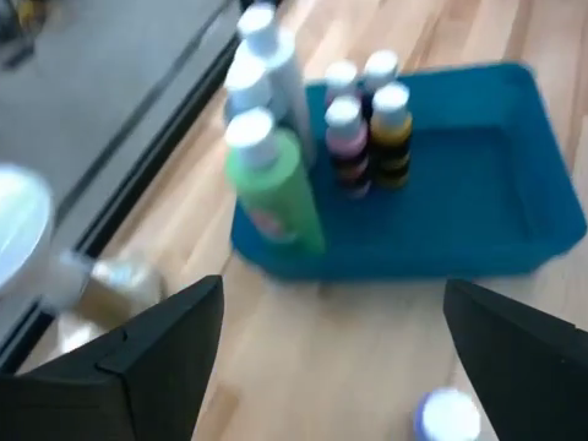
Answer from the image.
From where this photo was taken, how far away is point (573, 82)? Reply in plain English.
The depth of point (573, 82) is 0.41 m.
In this picture, how far from the camera is point (490, 115)? Reply in plain English.
From the lens, point (490, 115) is about 0.39 m away.
What's the distance to point (488, 250) from the camera position? Reply in plain English.
From the viewpoint of this photo, point (488, 250) is 0.27 m away.
Compare the depth of point (119, 272) and point (308, 30). Which is farther? Reply in plain English.
Between point (119, 272) and point (308, 30), the one lying at greater depth is point (308, 30).
i need the depth for point (41, 195)
Reply in plain English.
The distance between the lens and point (41, 195) is 0.24 m.
How far off is point (142, 194) from whoever took this picture? Reply in plain English.
From the viewpoint of this photo, point (142, 194) is 0.44 m away.
Length of the straight line joining point (488, 250) and point (119, 272)? Reply in plain English.
Measured in 3D, the distance from point (488, 250) to point (119, 272) is 0.31 m.
